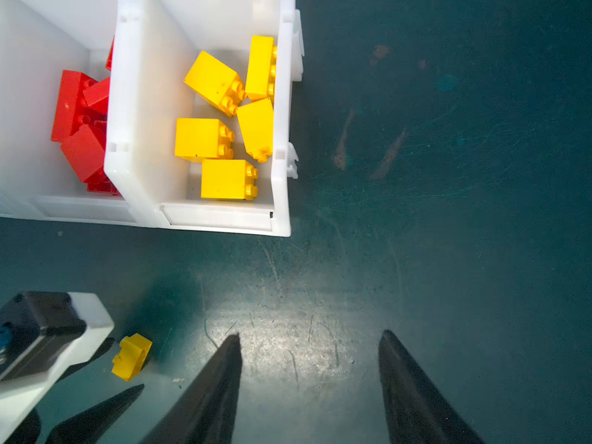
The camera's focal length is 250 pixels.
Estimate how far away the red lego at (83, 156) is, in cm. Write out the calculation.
Real size: about 4.8 cm
Opposite edges: (83, 125), (84, 182)
Apparent size = sqrt((84 - 83)^2 + (182 - 125)^2) = 57 px
Distance = focal length * real size / apparent size = 250 * 4.8 / 57 = 21.1 cm
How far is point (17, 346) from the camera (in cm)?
12.9
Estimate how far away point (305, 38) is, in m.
0.251
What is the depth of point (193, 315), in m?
0.247
